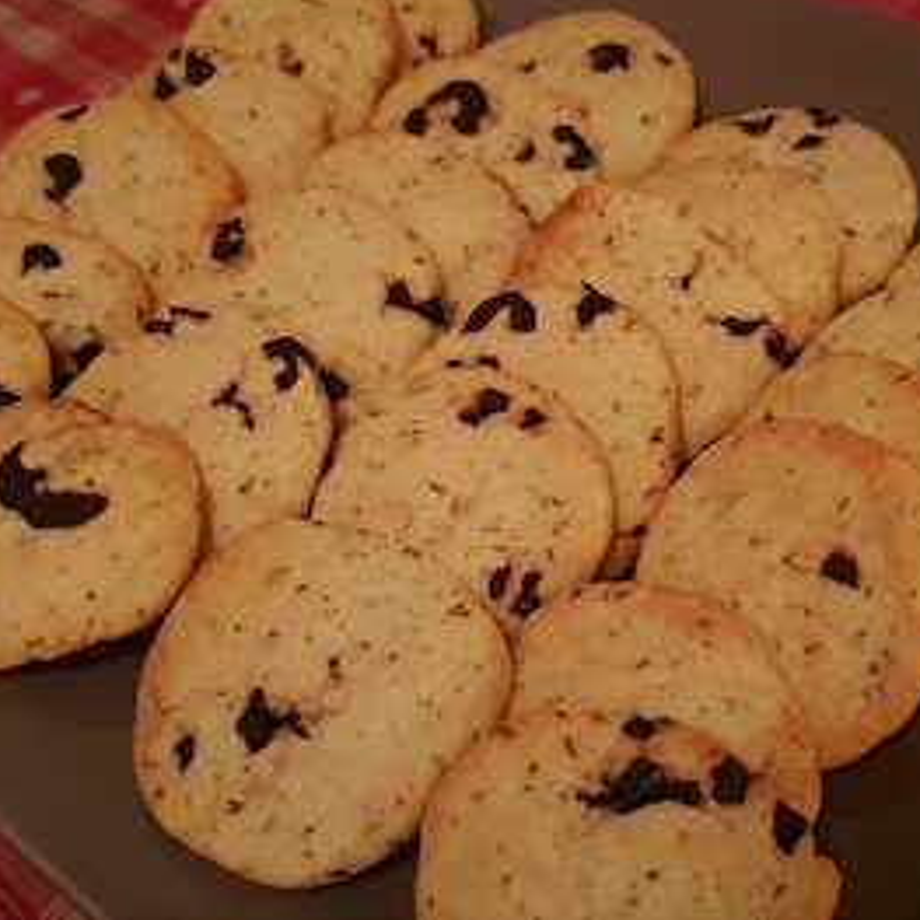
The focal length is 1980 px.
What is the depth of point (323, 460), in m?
0.32
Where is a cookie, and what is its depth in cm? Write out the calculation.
Pixel: (313, 701)
Endpoints: (166, 830), (449, 575)
Size in the image = sqrt((449 - 166)**2 + (830 - 575)**2) = 381 px
Real size ~ 5.6 cm
Distance from the camera = focal length * real size / size in the image = 1980 * 5.6 / 381 = 29.1 cm
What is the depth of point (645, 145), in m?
0.37
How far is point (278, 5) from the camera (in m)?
0.39
